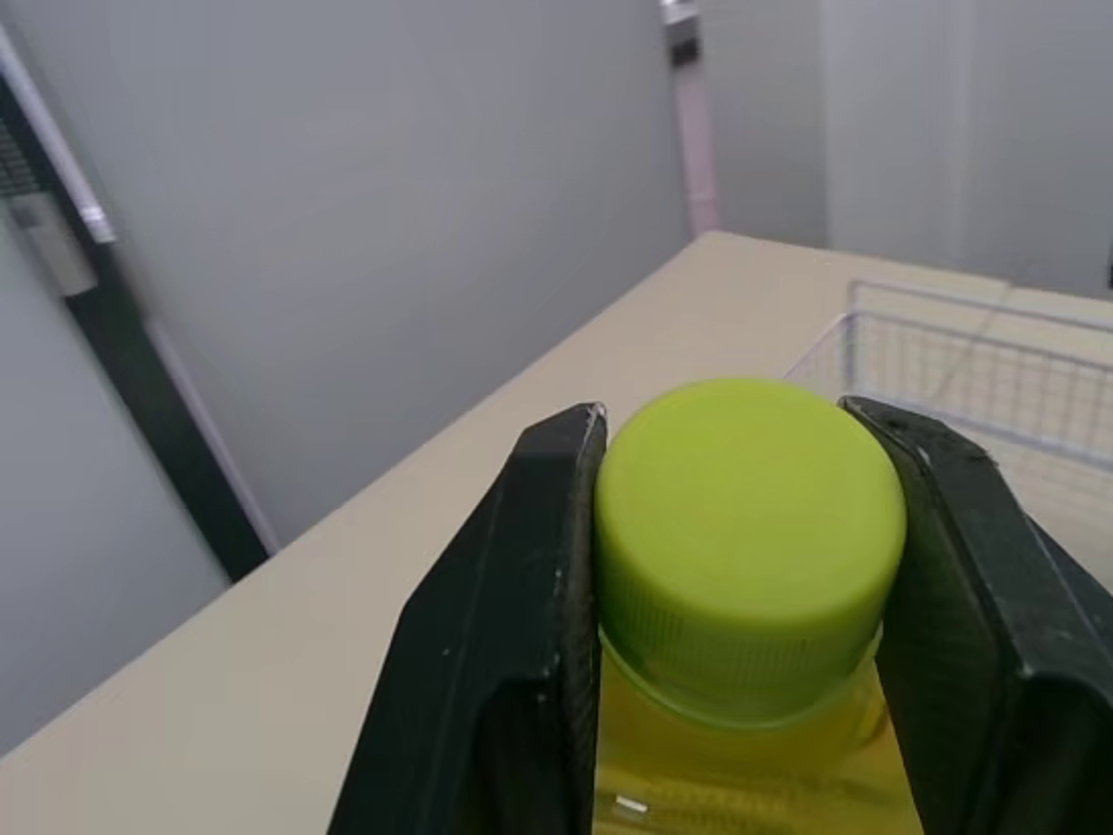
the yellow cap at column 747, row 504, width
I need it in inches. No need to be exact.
Just about 1 in.
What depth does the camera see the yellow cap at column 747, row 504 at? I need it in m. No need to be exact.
About 0.08 m.
